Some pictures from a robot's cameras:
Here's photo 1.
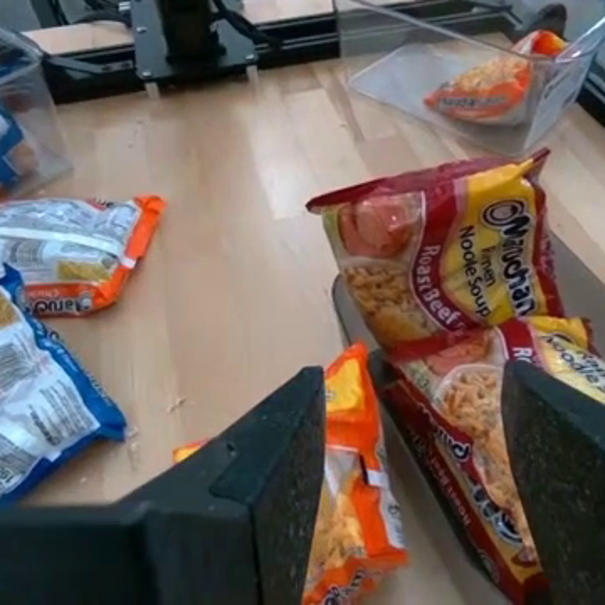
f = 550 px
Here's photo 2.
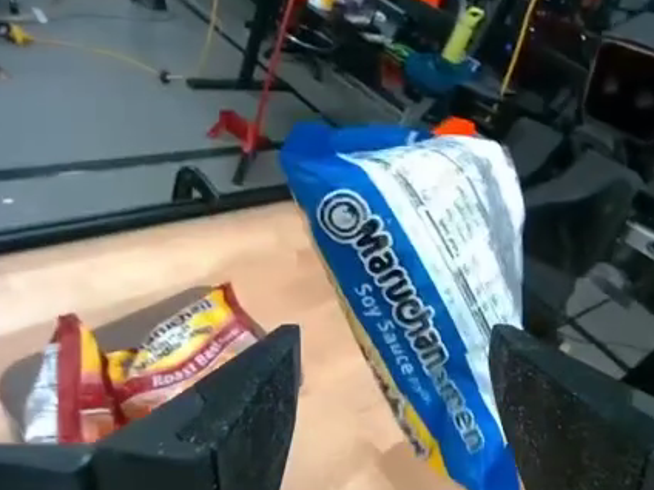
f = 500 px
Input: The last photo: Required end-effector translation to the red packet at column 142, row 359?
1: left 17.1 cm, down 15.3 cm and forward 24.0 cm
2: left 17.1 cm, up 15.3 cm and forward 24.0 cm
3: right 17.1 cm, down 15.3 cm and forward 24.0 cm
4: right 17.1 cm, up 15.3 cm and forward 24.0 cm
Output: 1
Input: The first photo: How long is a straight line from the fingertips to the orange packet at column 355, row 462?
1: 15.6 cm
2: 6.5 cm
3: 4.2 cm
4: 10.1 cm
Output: 1
